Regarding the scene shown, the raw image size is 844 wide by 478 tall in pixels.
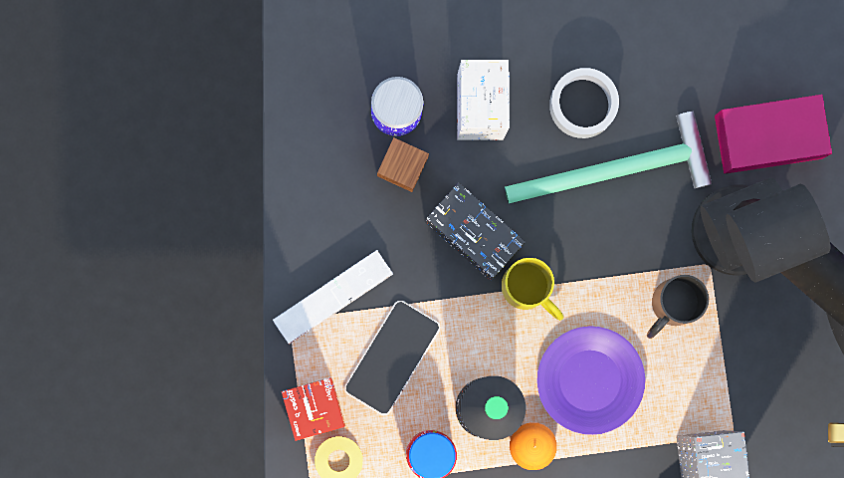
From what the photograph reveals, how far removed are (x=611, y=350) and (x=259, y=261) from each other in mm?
957

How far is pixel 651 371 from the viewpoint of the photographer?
12.050 feet

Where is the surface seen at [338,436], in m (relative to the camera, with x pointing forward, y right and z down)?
(3.643, -0.120, 0.286)

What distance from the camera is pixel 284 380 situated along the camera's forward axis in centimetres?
366.2

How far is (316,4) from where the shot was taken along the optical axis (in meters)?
3.700

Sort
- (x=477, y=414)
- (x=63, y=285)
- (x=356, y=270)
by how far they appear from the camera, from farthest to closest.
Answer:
(x=63, y=285), (x=356, y=270), (x=477, y=414)

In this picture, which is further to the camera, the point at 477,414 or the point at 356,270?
the point at 356,270

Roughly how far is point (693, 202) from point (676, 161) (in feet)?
0.219

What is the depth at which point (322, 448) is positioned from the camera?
363.6cm

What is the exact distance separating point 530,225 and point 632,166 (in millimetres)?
171

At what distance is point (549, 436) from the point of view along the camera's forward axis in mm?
3611

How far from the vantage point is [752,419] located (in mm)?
3674

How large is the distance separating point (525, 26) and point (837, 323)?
2.066 feet

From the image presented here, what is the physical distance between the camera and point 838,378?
12.076 ft

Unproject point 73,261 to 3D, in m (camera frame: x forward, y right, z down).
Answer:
(4.422, -0.612, 0.039)

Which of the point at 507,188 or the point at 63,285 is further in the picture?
the point at 63,285

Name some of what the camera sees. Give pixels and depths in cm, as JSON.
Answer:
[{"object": "hammer", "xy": [625, 166], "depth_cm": 366.9}]

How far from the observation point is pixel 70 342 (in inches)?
173.72
